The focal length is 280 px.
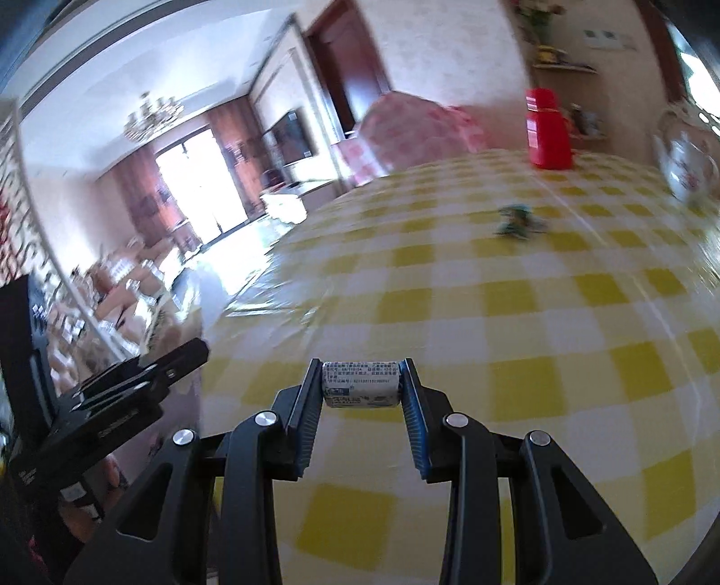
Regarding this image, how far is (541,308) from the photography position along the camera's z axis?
22.9 centimetres

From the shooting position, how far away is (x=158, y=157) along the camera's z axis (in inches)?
140.43

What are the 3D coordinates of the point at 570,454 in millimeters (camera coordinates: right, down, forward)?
(135, 100, 119)

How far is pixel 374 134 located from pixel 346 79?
4.647 ft

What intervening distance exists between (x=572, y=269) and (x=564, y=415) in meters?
0.192

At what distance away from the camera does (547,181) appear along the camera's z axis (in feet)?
1.641

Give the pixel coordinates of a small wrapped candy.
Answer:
(360, 384)

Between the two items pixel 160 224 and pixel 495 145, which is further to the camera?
pixel 160 224

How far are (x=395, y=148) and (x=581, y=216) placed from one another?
41.48 inches

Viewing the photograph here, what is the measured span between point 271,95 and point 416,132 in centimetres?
337.8

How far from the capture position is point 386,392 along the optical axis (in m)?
0.105

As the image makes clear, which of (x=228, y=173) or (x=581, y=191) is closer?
(x=581, y=191)

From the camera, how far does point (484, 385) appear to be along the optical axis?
19.0cm

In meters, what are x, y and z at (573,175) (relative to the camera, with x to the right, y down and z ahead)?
(0.538, -0.314, 0.496)

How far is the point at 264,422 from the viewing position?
7.2 centimetres

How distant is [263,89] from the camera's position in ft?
10.631

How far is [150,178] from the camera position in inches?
143.50
